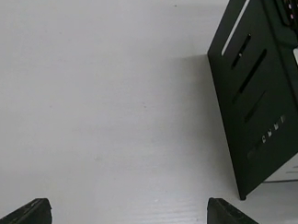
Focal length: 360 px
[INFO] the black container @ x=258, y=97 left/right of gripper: Right.
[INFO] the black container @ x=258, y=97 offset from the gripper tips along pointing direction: 17 cm.
